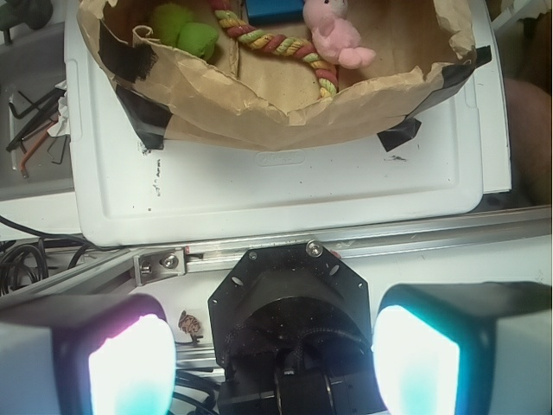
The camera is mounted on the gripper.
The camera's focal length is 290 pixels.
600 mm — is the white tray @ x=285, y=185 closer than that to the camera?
Yep

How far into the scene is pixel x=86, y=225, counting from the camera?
303 mm

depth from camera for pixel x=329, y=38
240 mm

